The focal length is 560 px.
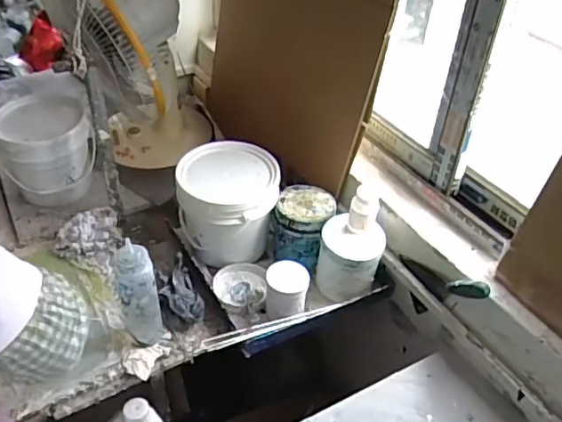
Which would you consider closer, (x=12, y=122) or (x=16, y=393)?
(x=16, y=393)

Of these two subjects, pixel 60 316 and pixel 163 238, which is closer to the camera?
pixel 60 316

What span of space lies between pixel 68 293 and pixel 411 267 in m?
0.649

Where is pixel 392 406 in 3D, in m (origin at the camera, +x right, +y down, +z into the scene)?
(0.180, 0.317, 0.922)

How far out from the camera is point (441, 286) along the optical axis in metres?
0.994

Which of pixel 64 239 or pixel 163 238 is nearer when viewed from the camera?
pixel 64 239

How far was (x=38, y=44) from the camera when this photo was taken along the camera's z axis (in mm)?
2215

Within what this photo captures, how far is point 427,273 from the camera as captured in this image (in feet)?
3.337

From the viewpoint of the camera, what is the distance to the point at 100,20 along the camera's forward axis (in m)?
1.057

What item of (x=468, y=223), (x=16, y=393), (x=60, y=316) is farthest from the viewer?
(x=468, y=223)

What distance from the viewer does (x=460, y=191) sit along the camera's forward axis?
106.3 centimetres

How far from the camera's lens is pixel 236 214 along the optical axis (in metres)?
1.062

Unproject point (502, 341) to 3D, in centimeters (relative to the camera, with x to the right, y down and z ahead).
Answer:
(34.9, 20.6, 90.7)

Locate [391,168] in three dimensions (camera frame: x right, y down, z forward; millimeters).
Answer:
(220, -84, 1133)

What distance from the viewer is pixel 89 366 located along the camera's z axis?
0.936 m

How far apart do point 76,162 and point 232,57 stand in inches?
19.17

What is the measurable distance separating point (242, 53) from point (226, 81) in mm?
101

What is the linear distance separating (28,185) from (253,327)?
620 millimetres

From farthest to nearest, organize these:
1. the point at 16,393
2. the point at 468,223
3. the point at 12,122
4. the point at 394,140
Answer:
the point at 12,122
the point at 394,140
the point at 468,223
the point at 16,393

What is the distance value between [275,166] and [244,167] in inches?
2.40

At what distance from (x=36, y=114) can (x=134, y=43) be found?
36.0 centimetres

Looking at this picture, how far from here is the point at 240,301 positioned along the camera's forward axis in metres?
1.093

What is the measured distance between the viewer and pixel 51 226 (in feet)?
4.100
